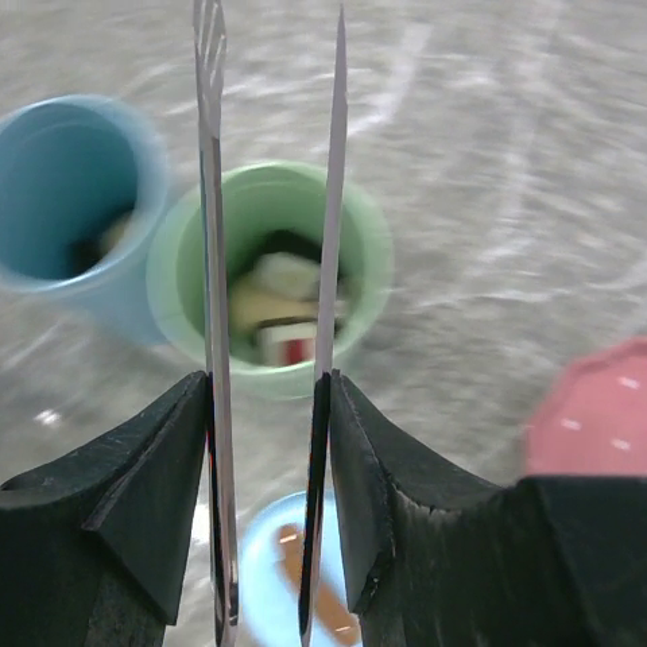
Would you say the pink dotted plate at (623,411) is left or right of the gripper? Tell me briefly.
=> Right, judging by the image.
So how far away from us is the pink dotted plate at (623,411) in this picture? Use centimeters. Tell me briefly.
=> It's about 36.3cm away.
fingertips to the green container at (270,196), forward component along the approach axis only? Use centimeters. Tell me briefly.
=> Still 15.8cm.
